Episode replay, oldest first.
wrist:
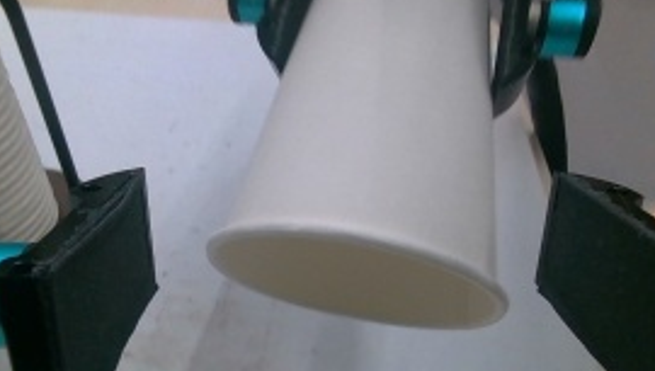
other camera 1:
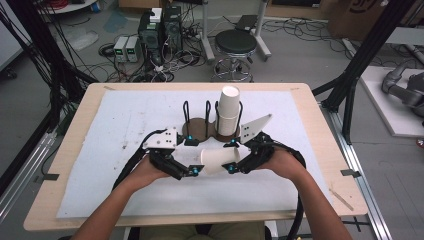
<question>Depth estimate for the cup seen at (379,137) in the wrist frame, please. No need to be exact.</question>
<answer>It's about 4 in away.</answer>
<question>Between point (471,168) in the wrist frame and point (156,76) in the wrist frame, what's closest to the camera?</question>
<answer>It looks like point (471,168) in the wrist frame is nearer.</answer>
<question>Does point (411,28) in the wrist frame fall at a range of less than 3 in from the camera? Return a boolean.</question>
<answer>false</answer>
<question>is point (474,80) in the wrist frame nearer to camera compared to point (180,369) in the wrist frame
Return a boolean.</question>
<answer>true</answer>
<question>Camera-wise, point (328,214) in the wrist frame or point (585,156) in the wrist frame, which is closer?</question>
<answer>It's point (328,214) in the wrist frame.</answer>
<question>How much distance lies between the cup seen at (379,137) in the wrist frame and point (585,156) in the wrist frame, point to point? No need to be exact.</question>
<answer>Estimated: 65 in.</answer>
